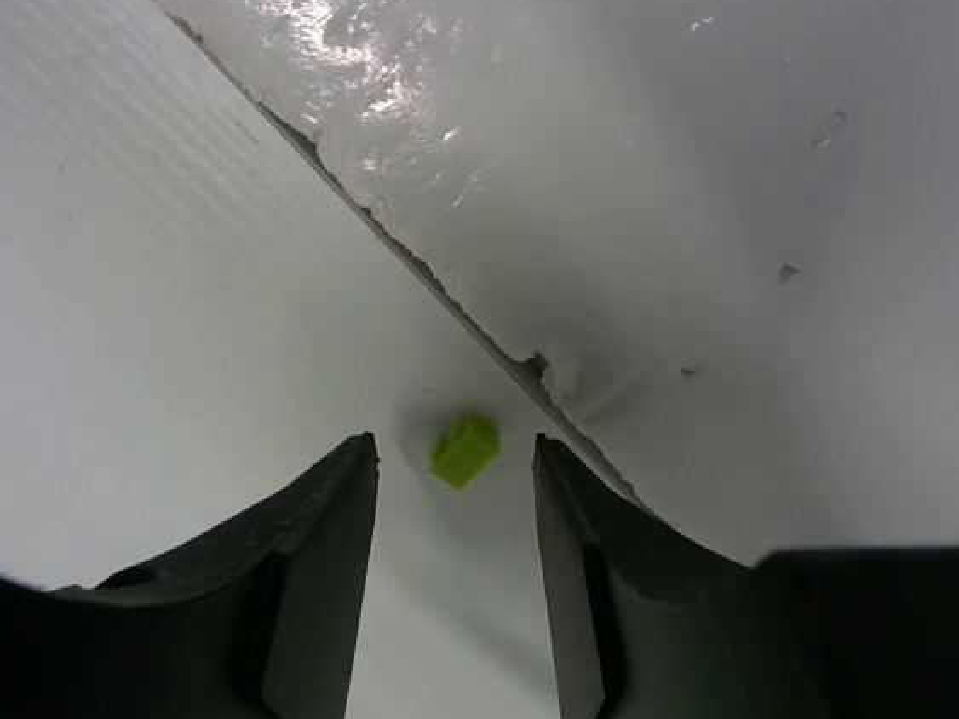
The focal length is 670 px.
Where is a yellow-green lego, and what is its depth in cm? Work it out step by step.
Position in the image: (464, 448)
Opposite edges: (443, 480), (485, 414)
Apparent span = √((485 − 443)² + (480 − 414)²) = 78 px
Actual span ≈ 1.9 cm
Depth = focal length × actual span / apparent span = 670 × 1.9 / 78 = 16.3 cm
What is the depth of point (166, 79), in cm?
13.1
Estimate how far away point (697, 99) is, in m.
0.122
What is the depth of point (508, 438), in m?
0.164
